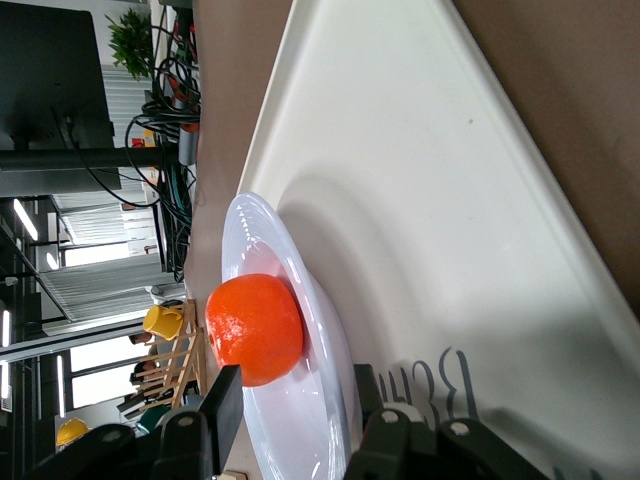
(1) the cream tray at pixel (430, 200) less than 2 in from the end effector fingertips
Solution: No.
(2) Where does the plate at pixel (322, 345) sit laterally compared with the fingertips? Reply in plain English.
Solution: Maybe 0.4 in right.
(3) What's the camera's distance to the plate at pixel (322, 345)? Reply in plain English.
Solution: That's 6.4 in.
